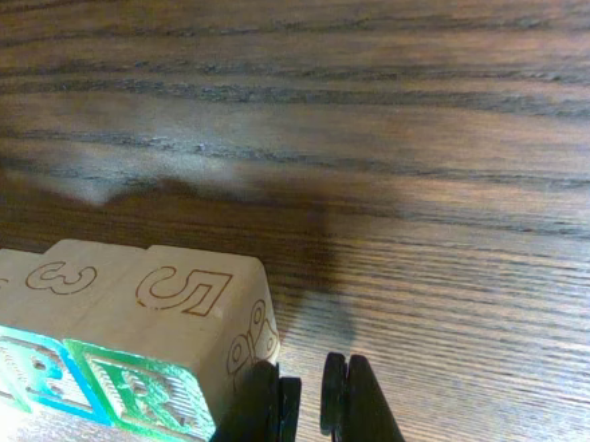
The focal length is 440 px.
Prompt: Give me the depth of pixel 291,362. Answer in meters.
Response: 0.111 m

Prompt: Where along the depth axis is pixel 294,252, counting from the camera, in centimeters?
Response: 9.0 cm

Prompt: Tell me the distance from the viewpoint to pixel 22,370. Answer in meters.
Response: 0.097 m

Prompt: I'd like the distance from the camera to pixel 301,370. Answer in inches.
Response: 4.4 in

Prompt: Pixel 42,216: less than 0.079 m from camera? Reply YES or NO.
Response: NO

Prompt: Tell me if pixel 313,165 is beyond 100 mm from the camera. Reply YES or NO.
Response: NO

